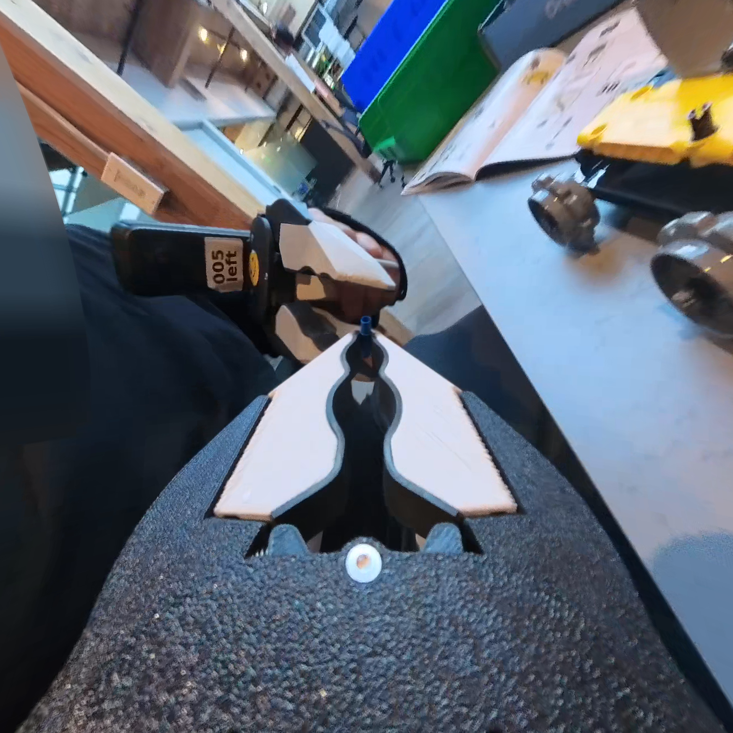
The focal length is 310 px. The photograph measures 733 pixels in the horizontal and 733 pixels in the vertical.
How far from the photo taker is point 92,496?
0.571ft

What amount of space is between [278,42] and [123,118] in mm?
5849

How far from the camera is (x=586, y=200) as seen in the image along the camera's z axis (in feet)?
0.423

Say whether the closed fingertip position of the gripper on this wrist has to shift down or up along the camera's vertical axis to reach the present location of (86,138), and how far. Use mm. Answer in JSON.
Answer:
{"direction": "up", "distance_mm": 489}

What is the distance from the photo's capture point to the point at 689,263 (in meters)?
0.085

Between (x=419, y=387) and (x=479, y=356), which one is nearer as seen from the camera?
(x=419, y=387)

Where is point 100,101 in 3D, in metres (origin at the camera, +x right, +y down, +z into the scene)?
(-0.574, -0.571, 0.663)

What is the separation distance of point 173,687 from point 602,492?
11.2 cm

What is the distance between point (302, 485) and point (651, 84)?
20.9cm

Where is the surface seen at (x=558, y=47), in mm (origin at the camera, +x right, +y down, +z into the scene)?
(200, -332, 320)

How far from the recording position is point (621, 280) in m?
0.128

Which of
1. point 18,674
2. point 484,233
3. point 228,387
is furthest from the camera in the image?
point 228,387

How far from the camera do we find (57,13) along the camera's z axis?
2.873 meters

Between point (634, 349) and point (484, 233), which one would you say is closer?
point (634, 349)

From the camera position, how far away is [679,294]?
0.088m

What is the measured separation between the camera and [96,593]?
15.7 cm

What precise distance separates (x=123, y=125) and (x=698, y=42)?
0.979 m

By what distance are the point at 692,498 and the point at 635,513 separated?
1.3 cm

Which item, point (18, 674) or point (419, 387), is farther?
point (18, 674)

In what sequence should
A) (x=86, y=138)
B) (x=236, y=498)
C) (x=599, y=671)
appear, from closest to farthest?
1. (x=599, y=671)
2. (x=236, y=498)
3. (x=86, y=138)

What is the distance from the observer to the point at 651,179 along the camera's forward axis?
12.0 centimetres

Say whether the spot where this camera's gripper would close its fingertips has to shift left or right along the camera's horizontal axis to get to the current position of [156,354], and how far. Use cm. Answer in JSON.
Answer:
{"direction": "left", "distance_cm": 16.8}

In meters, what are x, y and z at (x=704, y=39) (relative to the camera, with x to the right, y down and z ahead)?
(0.112, -0.108, 0.102)

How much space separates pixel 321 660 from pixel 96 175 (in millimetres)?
1051

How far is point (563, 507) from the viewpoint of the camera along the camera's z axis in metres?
0.065

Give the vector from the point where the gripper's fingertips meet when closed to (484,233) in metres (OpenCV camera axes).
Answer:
(0.088, -0.086, 0.077)

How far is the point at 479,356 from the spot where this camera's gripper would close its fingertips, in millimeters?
160
